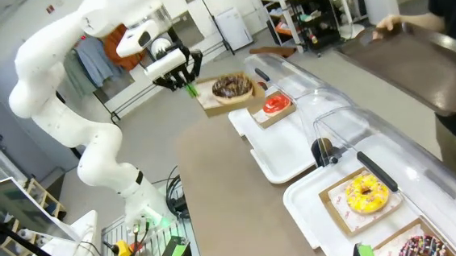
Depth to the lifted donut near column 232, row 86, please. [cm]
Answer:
63.3 centimetres
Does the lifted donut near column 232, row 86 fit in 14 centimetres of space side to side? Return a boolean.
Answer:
True
